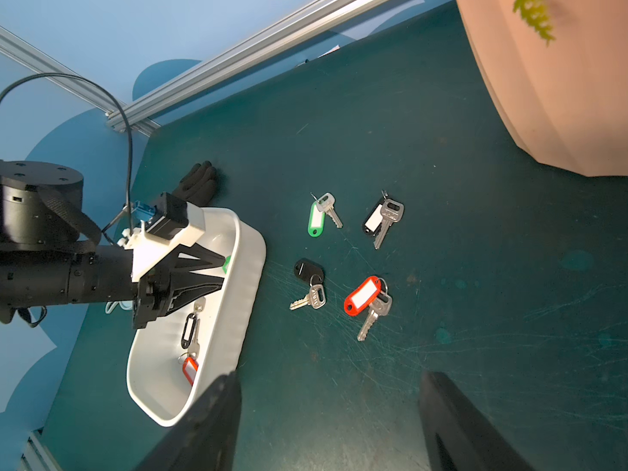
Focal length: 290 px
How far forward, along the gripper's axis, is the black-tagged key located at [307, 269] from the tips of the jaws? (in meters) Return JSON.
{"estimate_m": 0.244}

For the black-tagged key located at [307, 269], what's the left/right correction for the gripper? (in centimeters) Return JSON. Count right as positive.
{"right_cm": -2.6}

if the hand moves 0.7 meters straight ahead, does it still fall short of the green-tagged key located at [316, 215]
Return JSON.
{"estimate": false}

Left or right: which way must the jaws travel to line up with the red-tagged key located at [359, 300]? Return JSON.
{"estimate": "right"}

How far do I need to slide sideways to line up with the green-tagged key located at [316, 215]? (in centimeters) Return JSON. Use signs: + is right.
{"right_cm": -1.6}

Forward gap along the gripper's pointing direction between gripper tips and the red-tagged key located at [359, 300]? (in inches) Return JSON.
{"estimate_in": 7.4}

